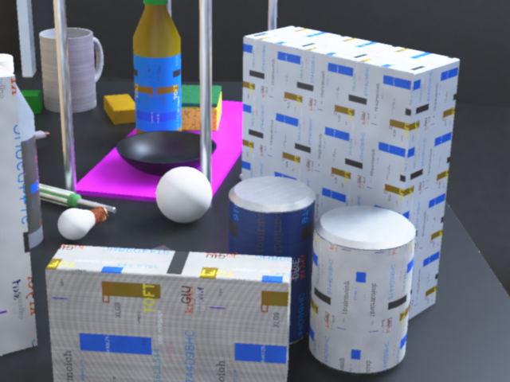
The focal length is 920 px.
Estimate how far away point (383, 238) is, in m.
0.65
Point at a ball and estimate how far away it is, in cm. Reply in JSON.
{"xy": [183, 194], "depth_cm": 90.5}
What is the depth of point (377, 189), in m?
0.72
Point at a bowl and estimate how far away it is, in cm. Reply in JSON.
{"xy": [162, 150], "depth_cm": 110.2}
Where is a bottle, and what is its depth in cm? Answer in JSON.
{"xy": [157, 70], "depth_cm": 111.5}
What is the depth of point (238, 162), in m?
1.11
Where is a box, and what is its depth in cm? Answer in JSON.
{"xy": [167, 316], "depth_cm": 63.5}
